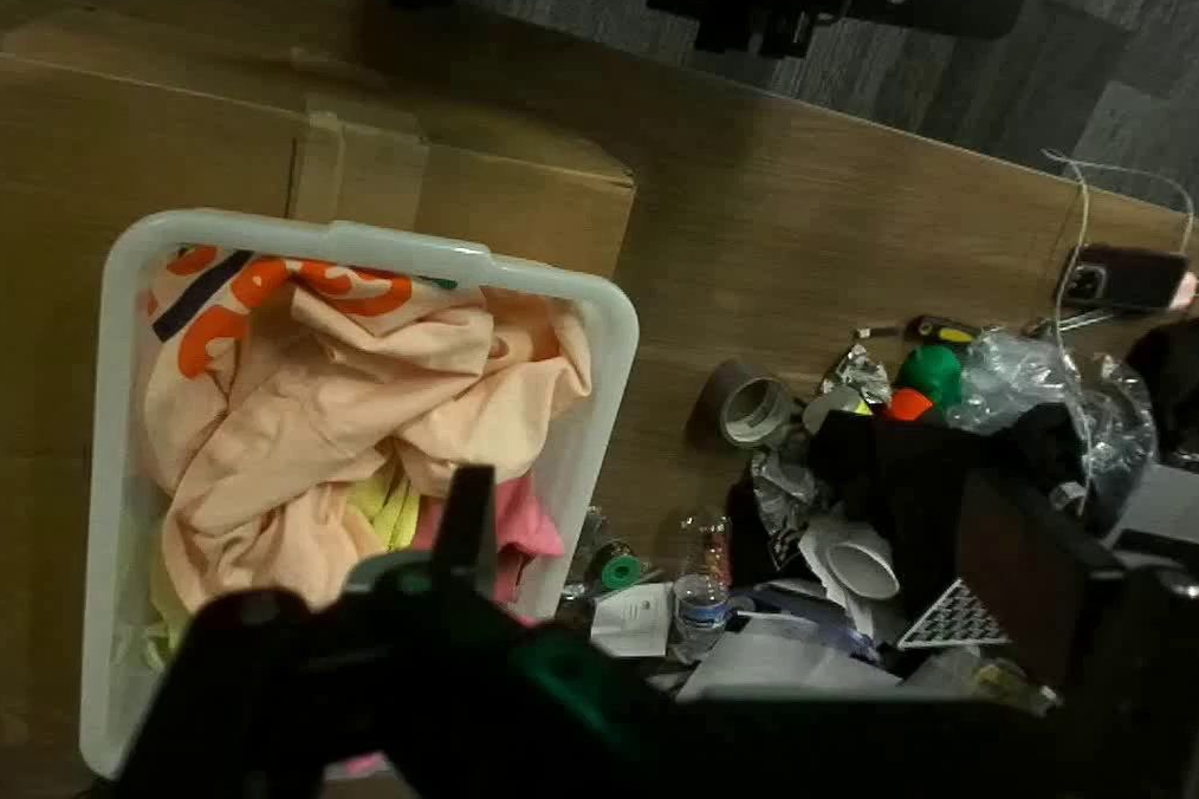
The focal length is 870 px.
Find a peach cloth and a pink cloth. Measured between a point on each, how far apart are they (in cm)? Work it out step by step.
Peach cloth: pixel (382, 365), depth: about 46.5 cm
Pink cloth: pixel (530, 540), depth: about 51.4 cm
Offset in the image plane: about 12.9 cm
Depth offset = 51.4 - 46.5 = 4.9 cm
Distance = sqrt(offset in the image plane^2 + depth offset^2) = sqrt(12.9^2 + 4.9^2) = 13.8 cm
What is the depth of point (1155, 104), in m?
1.839
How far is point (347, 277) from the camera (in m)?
0.427
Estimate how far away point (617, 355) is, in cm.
48.7
